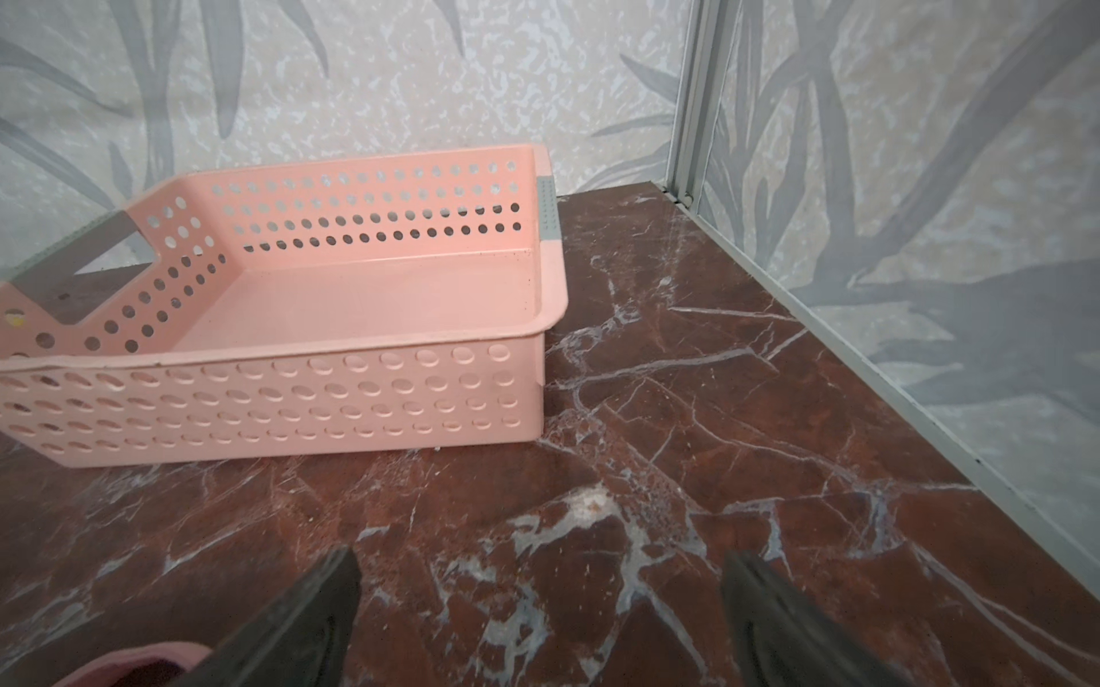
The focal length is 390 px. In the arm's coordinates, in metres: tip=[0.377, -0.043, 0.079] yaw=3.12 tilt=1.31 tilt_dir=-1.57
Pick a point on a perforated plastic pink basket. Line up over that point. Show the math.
Perforated plastic pink basket: at (297, 405)
Going straight down, the gripper lands at: (555, 652)
Error right in the image ≈ -0.115 m
Error up in the image ≈ 0.079 m
Image right, in the arm's axes = (cos(yaw), sin(yaw)) = (cos(3.12), sin(3.12)) = (-1.000, 0.022)
Image up, in the arm's axes = (-sin(yaw), cos(yaw)) = (-0.022, -1.000)
Move = error right × image right + error up × image up = -0.115 × (-1.000, 0.022) + 0.079 × (-0.022, -1.000) = (0.113, -0.082) m
Target = tip + move = (0.377, -0.043) + (0.113, -0.082) = (0.490, -0.125) m
Length of the move = √(0.113² + (-0.082)²) = 0.140 m
Lined up before the move (within 0.02 m)? 0.140 ≥ 0.02, so no
